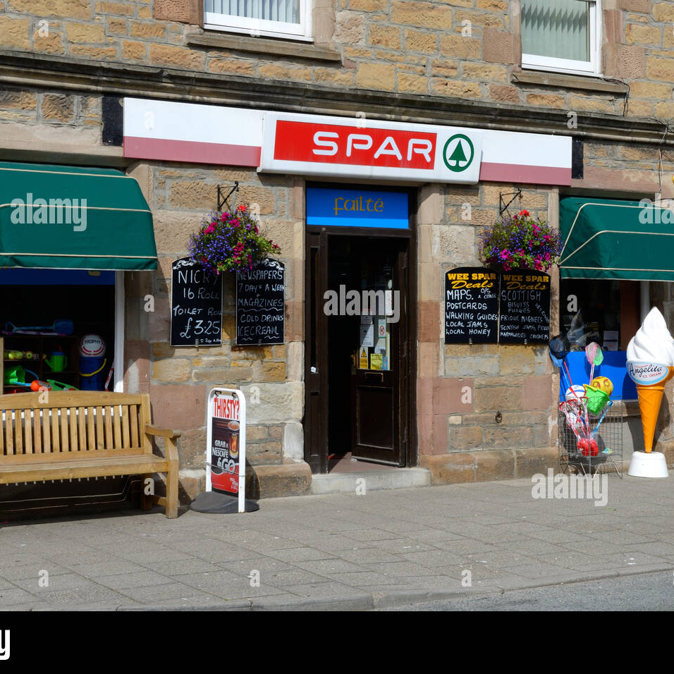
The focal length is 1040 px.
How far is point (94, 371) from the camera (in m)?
10.219
